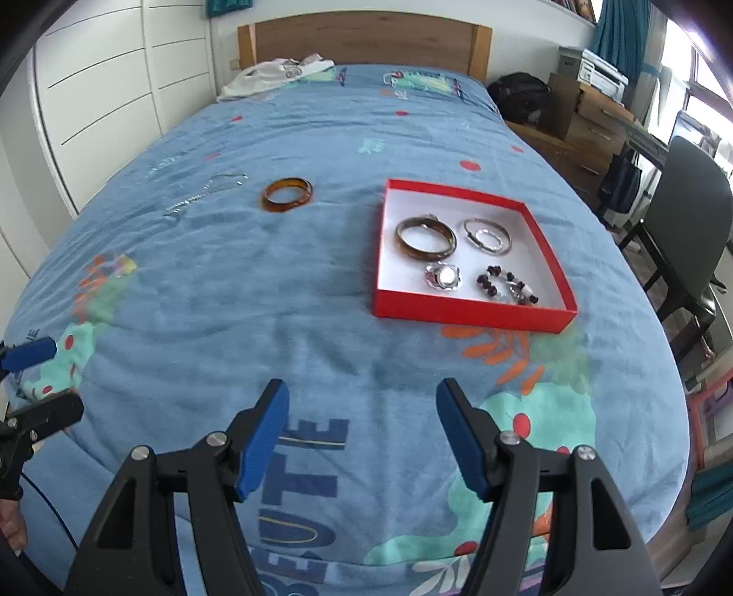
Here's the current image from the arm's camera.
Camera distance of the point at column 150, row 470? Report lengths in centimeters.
approximately 5.4 centimeters
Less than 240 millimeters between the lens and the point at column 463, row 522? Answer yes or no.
yes
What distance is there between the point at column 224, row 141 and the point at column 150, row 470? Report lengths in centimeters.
approximately 74.4 centimeters
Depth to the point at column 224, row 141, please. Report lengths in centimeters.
approximately 55.7 centimeters
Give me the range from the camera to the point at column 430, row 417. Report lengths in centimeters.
approximately 20.5 centimeters
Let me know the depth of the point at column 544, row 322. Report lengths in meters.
approximately 0.233 meters
